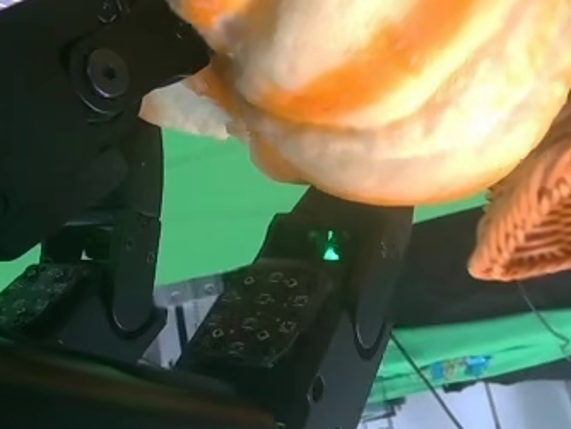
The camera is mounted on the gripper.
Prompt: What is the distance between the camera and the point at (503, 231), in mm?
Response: 257 millimeters

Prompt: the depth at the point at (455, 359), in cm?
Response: 85.0 centimeters

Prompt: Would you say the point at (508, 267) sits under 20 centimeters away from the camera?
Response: no

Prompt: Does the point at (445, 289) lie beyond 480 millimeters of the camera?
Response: yes

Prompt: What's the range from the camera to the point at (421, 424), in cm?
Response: 172.3 centimeters

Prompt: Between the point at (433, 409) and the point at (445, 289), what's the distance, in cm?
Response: 104.1 centimeters

